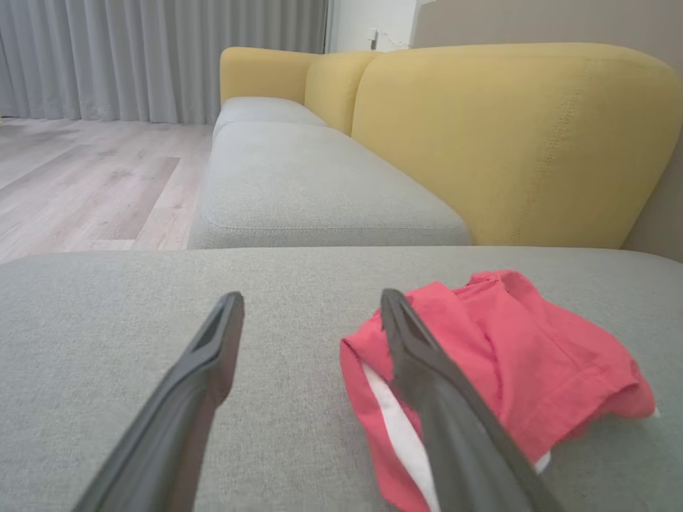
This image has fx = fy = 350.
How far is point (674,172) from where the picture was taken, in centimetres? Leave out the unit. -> 71.9
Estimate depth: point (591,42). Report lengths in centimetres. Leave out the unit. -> 88.6
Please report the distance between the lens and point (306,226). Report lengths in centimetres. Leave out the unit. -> 63.2
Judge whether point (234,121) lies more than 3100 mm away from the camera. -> No
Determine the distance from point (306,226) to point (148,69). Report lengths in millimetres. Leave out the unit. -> 3441
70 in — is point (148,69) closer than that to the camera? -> No
